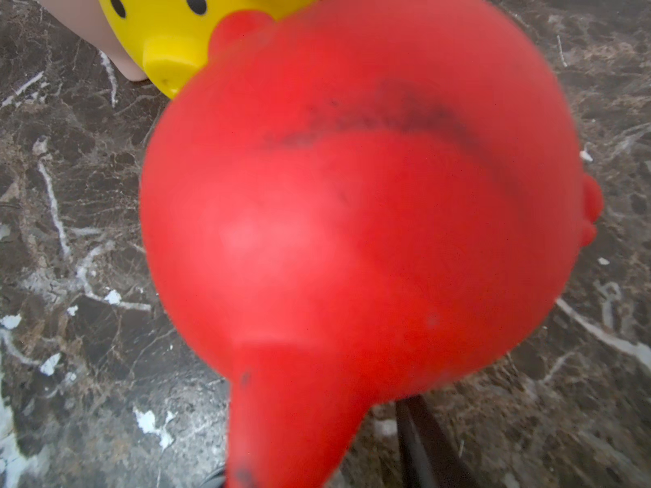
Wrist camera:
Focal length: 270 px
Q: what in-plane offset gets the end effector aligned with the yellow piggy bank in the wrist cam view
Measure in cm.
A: 8.1 left, 11.1 up
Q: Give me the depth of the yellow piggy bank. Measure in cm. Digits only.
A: 11.8
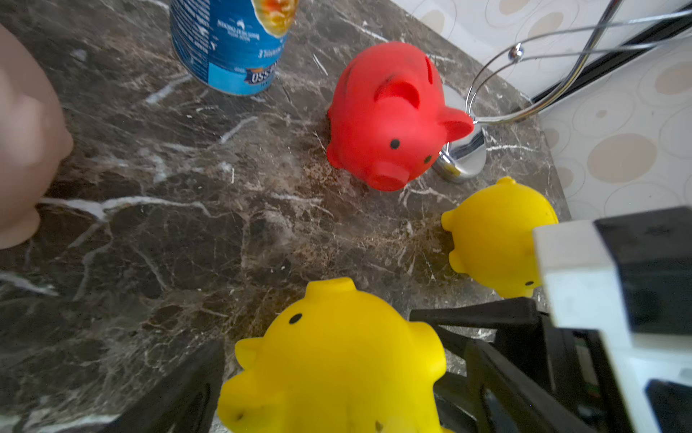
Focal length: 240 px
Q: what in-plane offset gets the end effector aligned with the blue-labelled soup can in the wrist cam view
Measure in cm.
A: 7.7 left, 11.5 up
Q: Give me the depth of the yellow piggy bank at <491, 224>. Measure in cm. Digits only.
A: 24.9
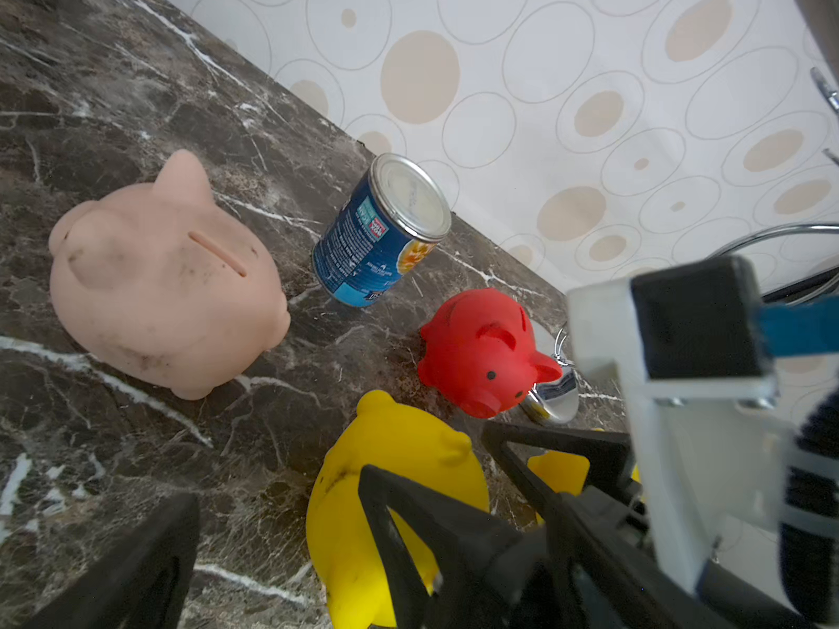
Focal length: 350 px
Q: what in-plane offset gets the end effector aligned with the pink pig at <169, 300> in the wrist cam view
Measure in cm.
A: 9.3 left, 2.0 up
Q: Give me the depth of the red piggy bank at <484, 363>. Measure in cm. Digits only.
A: 30.0
